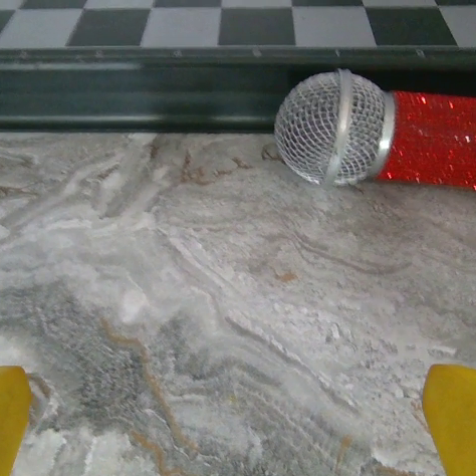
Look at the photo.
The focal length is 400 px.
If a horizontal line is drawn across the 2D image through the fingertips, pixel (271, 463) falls below it.
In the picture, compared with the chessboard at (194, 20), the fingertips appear lower.
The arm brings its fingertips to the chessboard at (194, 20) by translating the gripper 1 in to the left, 3 in up and 7 in forward.
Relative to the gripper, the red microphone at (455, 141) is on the right.
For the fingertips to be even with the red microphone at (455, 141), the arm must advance 4 in.
